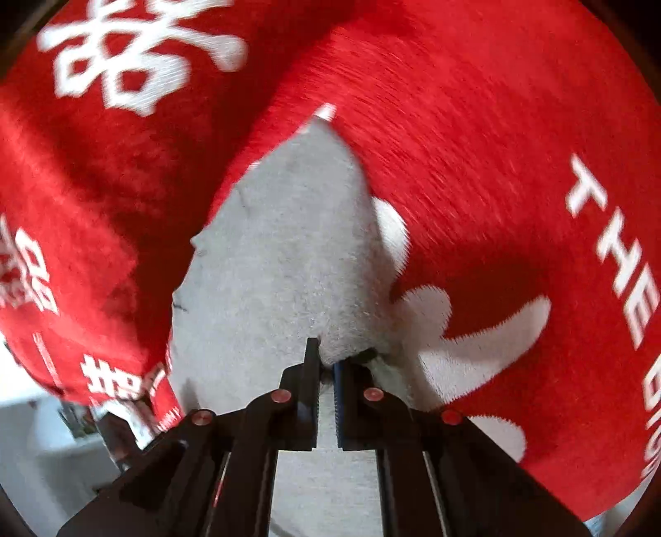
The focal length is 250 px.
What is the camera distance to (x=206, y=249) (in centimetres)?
27.0

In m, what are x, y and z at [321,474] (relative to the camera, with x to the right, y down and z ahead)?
(-0.001, 0.159, 0.165)

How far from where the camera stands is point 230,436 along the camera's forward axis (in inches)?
2.53

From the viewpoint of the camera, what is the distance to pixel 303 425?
72 millimetres

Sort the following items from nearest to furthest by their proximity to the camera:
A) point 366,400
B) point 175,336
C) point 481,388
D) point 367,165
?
point 366,400 < point 481,388 < point 367,165 < point 175,336

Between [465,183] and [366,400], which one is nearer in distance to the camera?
[366,400]

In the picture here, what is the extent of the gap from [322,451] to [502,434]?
0.128 m

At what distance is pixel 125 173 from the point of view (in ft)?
0.537

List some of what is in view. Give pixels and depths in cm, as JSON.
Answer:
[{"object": "garment", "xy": [281, 264], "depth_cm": 18.0}]

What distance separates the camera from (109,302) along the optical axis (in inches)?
11.04

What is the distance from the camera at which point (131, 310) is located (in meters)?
0.325

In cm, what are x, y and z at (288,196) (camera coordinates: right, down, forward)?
(-2.5, -6.2, 17.4)

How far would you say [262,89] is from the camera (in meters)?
0.173

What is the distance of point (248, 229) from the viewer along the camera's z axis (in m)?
0.209

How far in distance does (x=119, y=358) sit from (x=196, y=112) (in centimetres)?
57.3

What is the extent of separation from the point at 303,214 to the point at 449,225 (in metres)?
0.093

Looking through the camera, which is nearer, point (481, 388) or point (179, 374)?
point (481, 388)

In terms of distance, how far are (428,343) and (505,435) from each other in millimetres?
73
